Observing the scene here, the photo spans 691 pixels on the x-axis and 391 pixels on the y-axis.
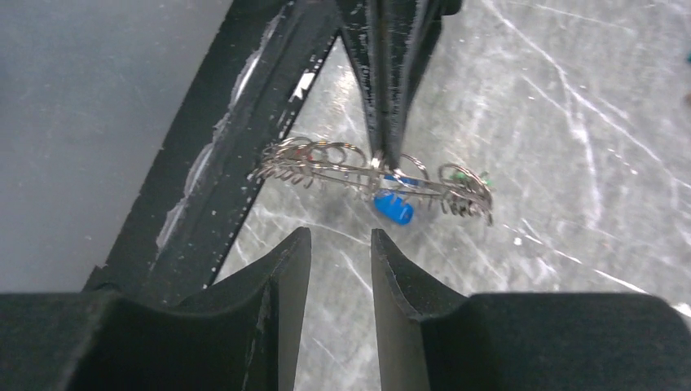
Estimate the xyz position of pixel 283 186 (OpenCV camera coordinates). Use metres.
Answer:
(-0.071, -0.008, 0.370)

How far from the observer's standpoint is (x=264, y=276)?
0.092 meters

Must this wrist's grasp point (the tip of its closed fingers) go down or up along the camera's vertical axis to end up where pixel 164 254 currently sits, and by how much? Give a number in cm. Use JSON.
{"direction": "down", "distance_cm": 4.6}

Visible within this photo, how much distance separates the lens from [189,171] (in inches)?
14.78

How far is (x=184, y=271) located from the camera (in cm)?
37.5

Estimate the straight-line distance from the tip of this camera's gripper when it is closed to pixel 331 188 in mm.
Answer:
218

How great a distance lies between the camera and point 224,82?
0.376 m

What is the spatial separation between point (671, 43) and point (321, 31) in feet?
1.126

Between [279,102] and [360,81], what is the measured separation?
0.251 m

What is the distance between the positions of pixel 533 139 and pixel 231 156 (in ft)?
1.013

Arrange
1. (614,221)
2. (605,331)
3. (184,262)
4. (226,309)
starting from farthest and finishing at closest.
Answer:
(184,262) > (614,221) > (226,309) > (605,331)

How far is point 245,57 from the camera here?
0.375 m

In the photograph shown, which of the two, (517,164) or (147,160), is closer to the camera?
(517,164)

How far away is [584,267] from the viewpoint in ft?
1.107

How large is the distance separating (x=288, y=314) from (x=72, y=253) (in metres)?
0.410

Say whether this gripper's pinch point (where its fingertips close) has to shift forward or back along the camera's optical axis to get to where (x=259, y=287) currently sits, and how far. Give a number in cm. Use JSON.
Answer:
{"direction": "back", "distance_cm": 6.5}

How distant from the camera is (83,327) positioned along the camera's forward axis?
0.104ft

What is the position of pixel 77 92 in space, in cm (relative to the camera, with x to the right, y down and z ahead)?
(-31.0, -11.4, 39.5)

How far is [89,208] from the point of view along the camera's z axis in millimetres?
387

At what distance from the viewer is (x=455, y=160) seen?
0.354 metres

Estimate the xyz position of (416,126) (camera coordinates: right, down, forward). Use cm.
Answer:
(6.6, -6.8, 35.9)

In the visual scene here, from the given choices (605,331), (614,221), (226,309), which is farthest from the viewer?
(614,221)

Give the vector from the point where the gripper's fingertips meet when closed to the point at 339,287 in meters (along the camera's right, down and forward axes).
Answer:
(-0.007, 0.076, 0.211)

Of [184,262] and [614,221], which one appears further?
[184,262]

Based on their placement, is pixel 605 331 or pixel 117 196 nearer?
pixel 605 331

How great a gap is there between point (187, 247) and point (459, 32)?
362mm

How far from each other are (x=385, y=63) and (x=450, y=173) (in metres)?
0.237
